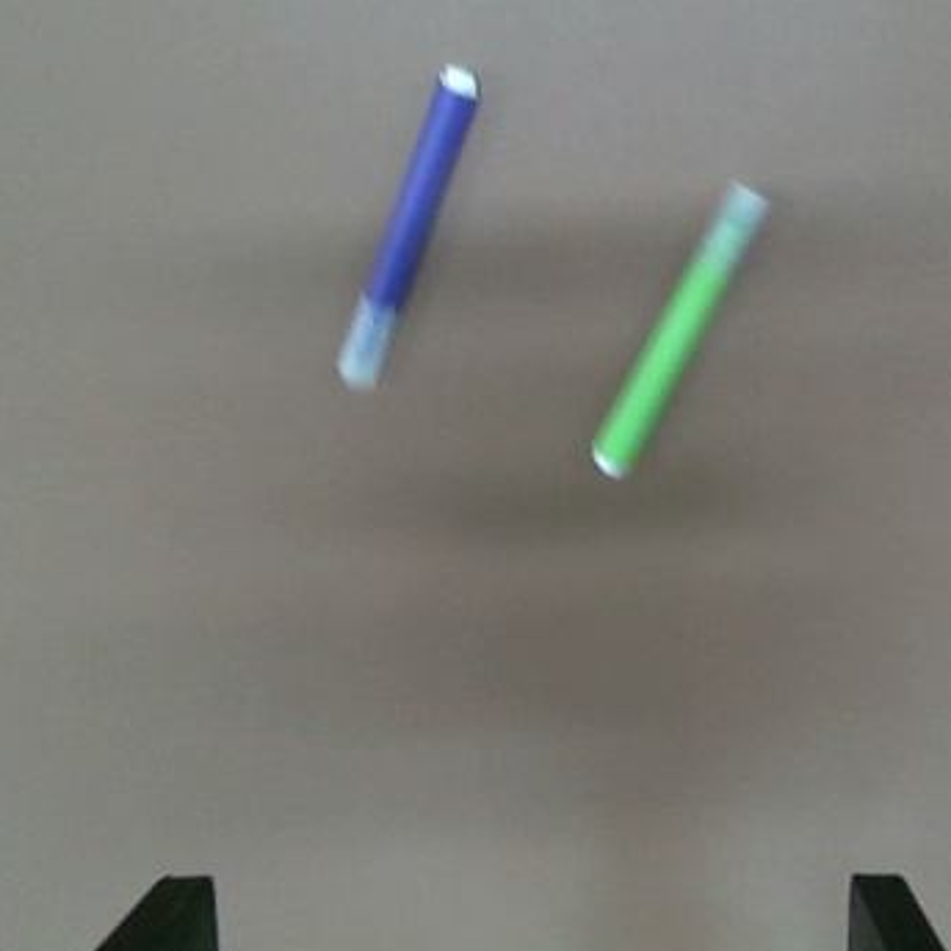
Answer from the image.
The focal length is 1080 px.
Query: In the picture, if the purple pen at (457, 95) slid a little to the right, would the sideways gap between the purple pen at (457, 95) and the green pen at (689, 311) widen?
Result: No
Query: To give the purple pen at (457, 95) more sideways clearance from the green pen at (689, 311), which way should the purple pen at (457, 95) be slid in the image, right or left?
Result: Left
